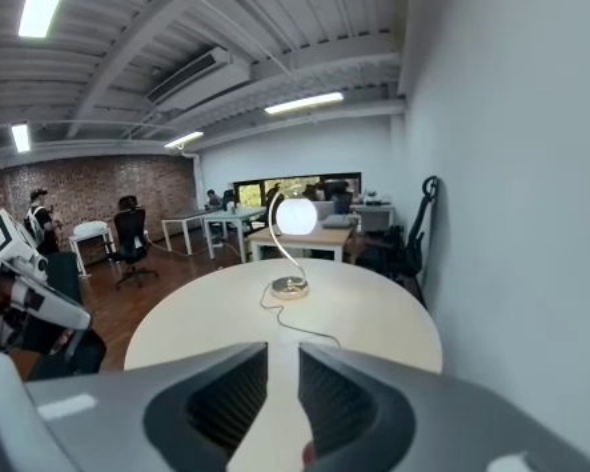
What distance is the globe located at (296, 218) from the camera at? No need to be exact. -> 63 centimetres
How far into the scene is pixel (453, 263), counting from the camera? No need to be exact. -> 110 centimetres
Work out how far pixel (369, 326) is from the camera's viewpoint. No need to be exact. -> 55 centimetres
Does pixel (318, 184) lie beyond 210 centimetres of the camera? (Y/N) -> Y
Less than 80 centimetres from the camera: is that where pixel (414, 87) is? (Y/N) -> N
